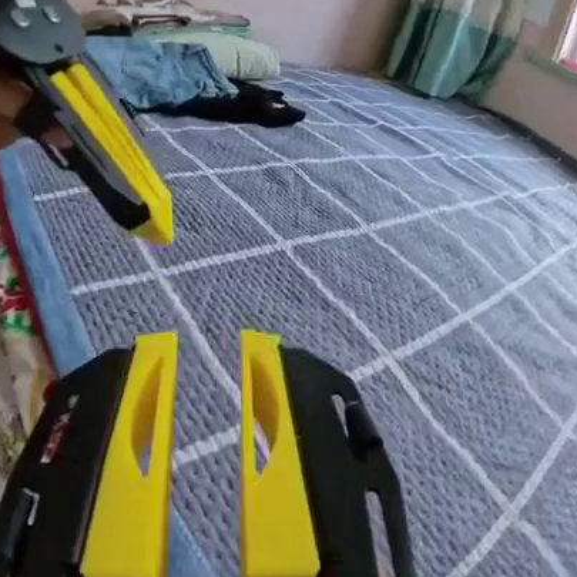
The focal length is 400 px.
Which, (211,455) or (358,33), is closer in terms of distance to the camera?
(211,455)

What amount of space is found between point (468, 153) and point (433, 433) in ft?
3.407

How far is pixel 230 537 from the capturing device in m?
0.224

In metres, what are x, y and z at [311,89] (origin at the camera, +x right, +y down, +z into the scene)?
(0.090, -0.651, 1.241)

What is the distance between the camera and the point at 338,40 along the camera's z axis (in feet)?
5.609

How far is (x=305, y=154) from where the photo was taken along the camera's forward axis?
2.421 feet

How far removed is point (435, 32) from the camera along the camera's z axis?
1622mm

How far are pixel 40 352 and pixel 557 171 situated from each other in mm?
1837

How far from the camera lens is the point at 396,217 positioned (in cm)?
64.9

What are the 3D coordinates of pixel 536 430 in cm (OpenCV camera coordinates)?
(28.3, 14.7, 38.8)

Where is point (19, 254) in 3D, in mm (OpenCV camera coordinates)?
(-279, -43, 356)

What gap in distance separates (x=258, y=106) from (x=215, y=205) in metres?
0.419

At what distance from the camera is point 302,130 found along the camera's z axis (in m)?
0.852

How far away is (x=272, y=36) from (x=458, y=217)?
1.245 metres

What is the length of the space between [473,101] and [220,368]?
210.4cm

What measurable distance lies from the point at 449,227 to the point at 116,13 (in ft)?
3.020

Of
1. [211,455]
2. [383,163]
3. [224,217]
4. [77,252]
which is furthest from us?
[383,163]

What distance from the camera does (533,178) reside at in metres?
1.189

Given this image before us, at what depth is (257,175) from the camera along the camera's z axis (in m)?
0.621

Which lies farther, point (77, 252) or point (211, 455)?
point (77, 252)

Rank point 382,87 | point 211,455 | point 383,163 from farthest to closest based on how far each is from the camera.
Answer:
point 382,87 → point 383,163 → point 211,455

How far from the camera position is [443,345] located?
444 millimetres

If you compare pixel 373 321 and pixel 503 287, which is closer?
pixel 373 321
